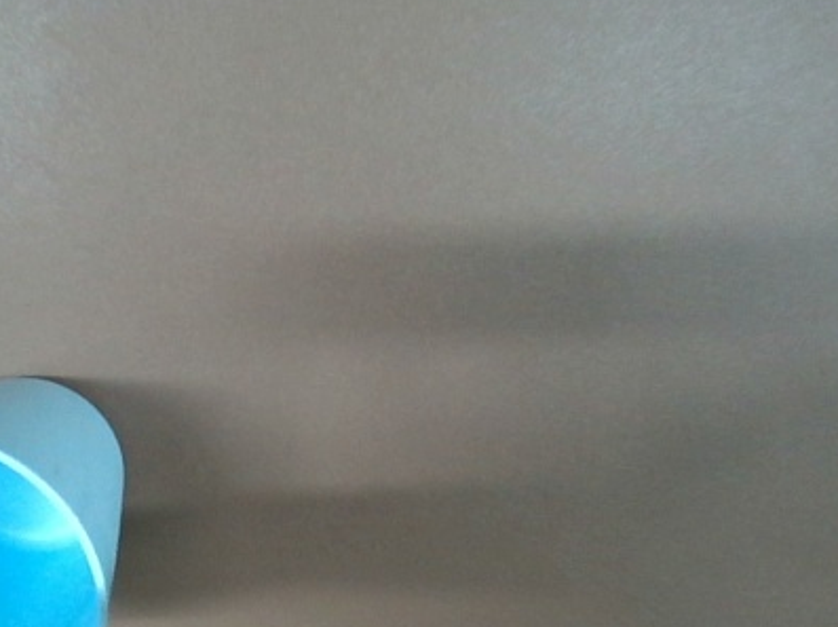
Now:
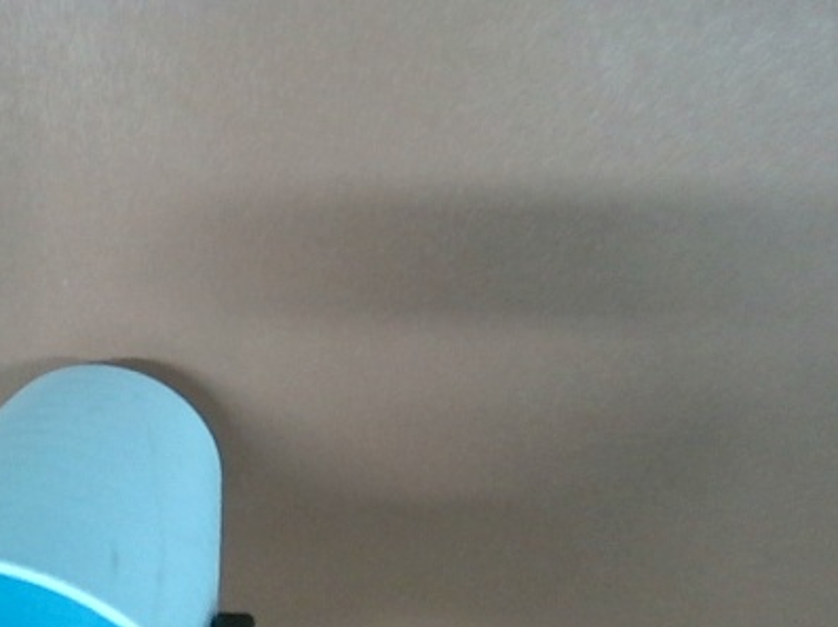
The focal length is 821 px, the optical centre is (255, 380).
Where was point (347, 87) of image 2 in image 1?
[179, 149]
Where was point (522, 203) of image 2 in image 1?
[337, 239]
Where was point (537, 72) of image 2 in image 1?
[338, 130]
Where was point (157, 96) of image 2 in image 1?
[22, 163]
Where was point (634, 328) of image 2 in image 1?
[445, 340]
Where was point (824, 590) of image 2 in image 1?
[642, 564]
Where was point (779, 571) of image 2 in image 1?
[600, 549]
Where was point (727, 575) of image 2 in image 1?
[554, 554]
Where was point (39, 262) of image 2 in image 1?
out of view
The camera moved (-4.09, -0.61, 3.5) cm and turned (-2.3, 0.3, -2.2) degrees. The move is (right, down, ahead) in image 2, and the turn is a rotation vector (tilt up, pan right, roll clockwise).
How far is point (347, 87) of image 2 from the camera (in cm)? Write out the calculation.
Match in image 1: (179, 149)
Lens distortion: small
With the camera's turn undone = (179, 149) rotated by (2.3, -0.3, 2.2) degrees = (183, 110)
Shift in x = 183 - 347 = -164 px
Pixels from centre = 183 - 255 = -72 px
Depth = (focal length * move right - pixels from centre * move ahead) / shift = (821 * (-4.09) - (-72) * 3.5) / (-164) = (-3357.89 - (-252)) / (-164) = -3105.89 / (-164) = 18.9 cm
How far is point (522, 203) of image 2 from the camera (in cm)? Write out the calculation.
Match in image 1: (337, 239)
Lens distortion: small
With the camera's turn undone = (337, 239) rotated by (2.3, -0.3, 2.2) degrees = (339, 208)
Shift in x = 339 - 522 = -183 px
Pixels from centre = 339 - 255 = 84 px
Depth = (focal length * move right - pixels from centre * move ahead) / shift = (821 * (-4.09) - 84 * 3.5) / (-183) = (-3357.89 - 294) / (-183) = -3651.89 / (-183) = 20.0 cm
